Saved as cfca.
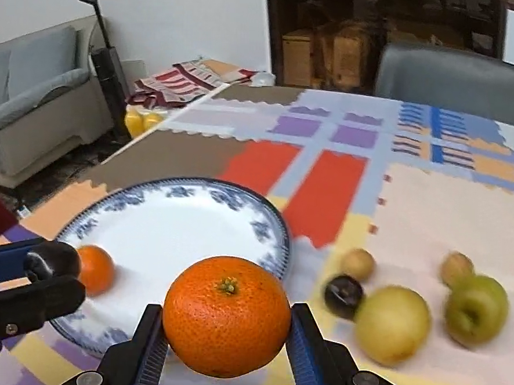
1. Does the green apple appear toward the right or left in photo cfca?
right
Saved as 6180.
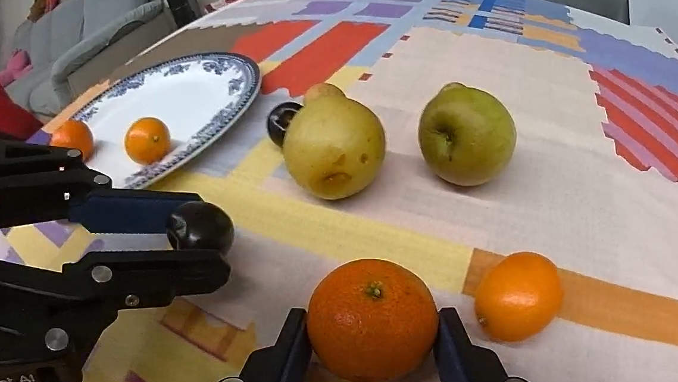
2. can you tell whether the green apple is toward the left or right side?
right
